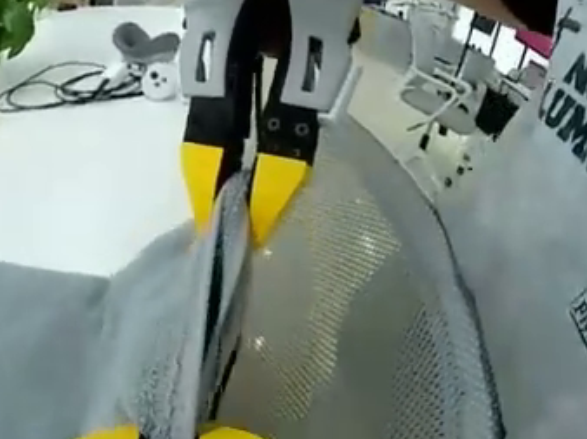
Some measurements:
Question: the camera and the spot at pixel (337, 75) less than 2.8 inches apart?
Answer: Nope.

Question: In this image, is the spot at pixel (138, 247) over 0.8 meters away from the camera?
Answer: Nope.

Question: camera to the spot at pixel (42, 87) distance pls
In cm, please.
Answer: 57.8 centimeters.

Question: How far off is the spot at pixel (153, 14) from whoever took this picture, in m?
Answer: 1.277 meters.

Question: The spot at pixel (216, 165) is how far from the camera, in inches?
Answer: 6.3 inches.

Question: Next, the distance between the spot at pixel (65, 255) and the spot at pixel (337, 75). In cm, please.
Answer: 29.9 centimeters.

